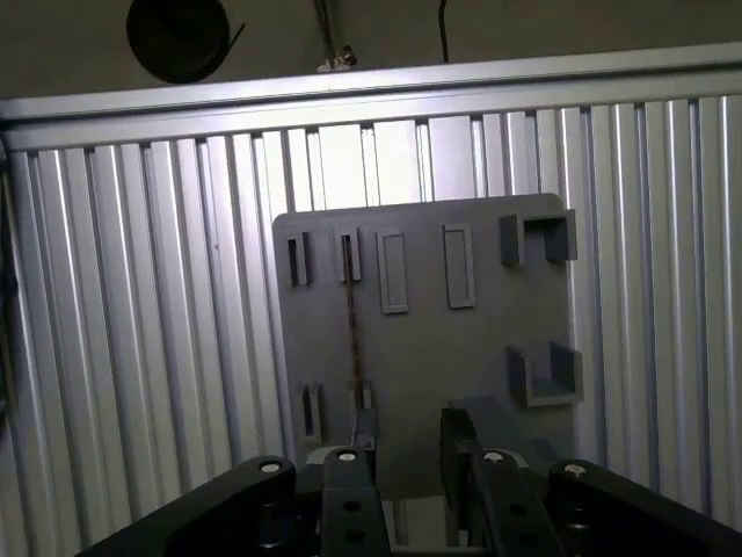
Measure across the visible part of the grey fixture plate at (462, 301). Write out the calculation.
Actual size ≈ 20.4 cm
Opposite edges: (287, 358), (568, 339)
Size in pixels = sqrt((568 - 287)^2 + (358 - 339)^2) = 282 px
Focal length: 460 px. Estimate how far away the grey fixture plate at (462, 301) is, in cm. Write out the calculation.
Distance = focal length * actual size / size in pixels = 460 * 20.4 / 282 = 33.3 cm
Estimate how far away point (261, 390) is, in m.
0.336
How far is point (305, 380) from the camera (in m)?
0.330
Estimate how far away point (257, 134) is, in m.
0.326
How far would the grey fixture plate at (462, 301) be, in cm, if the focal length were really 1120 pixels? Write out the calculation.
Distance = focal length * actual size / size in pixels = 1120 * 20.4 / 282 = 81.0 cm
